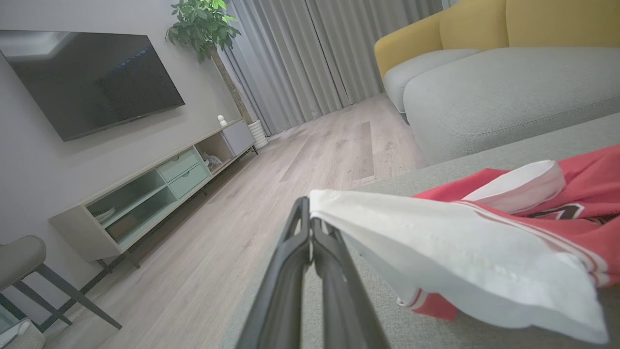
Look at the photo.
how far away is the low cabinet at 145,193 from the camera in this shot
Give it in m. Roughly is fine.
The camera is 1.75 m from the low cabinet at 145,193.
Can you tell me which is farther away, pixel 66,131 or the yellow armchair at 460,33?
Farther: the yellow armchair at 460,33
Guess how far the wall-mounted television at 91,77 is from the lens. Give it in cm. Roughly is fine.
The wall-mounted television at 91,77 sits about 164 cm away.
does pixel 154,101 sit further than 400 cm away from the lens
no
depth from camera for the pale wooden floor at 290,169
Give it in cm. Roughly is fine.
About 195 cm from the camera.
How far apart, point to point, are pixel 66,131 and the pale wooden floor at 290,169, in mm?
1493 mm or so.
